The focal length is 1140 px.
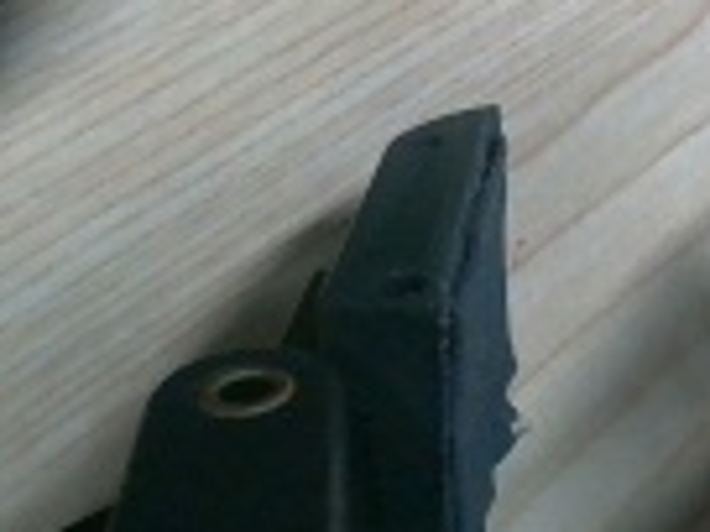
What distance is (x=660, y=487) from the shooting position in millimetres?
103

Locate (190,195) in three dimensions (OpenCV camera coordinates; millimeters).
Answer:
(-16, -7, 117)

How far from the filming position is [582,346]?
109 millimetres

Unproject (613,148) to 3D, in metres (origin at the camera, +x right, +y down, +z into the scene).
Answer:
(0.028, -0.013, 0.119)

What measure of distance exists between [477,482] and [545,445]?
0.084 ft

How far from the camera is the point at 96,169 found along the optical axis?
119mm

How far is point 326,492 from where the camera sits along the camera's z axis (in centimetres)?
6.4

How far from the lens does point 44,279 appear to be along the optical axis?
0.373 ft

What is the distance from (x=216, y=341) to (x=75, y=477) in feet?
0.05

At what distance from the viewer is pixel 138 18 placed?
0.414ft

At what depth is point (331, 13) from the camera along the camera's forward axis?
4.98 inches

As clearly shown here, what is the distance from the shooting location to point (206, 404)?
0.07m

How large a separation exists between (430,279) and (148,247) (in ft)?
0.16

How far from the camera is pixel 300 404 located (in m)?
0.07

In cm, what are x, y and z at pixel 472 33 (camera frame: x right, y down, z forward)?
(1.3, -2.6, 12.5)

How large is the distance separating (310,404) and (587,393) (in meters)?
0.04

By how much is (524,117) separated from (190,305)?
0.129 feet
